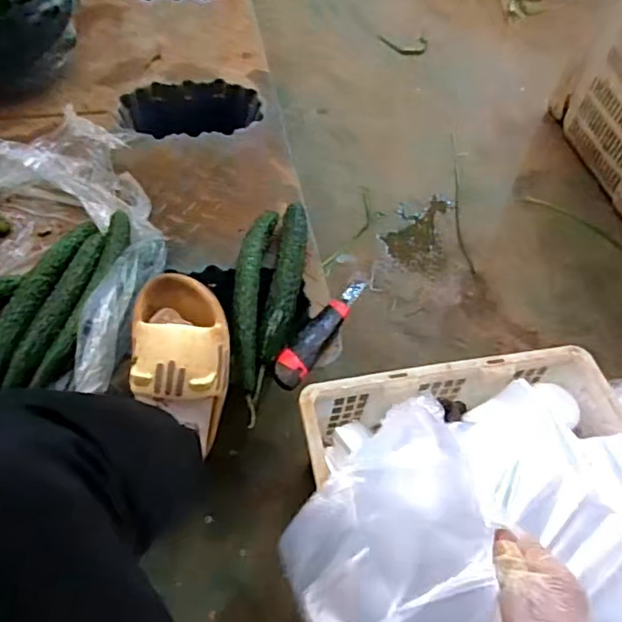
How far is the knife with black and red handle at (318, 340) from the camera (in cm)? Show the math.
Edge pixels: (359, 279), (278, 384)
True span ≈ 16.6 cm
Span in the image = √((359 - 278)² + (384 - 279)²) = 133 px
Focal length ≈ 570 px
Distance = focal length · true span / span in the image = 570 · 16.6 / 133 = 71.1 cm
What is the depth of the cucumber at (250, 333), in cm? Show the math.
Edge pixels: (274, 210), (248, 428)
True span ≈ 28.0 cm
Span in the image = √((274 - 248)² + (428 - 210)²) = 220 px
Distance = focal length · true span / span in the image = 570 · 28.0 / 220 = 72.5 cm
